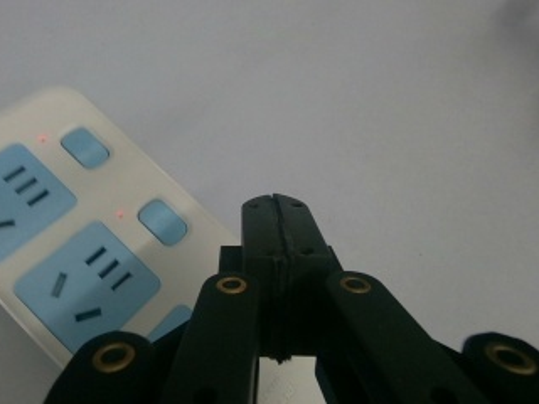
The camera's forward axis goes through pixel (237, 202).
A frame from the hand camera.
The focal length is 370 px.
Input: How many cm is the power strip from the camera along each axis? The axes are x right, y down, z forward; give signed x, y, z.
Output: -5.2, 1.3, 12.5
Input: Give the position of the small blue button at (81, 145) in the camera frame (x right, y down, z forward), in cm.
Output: -5.9, -2.2, 13.9
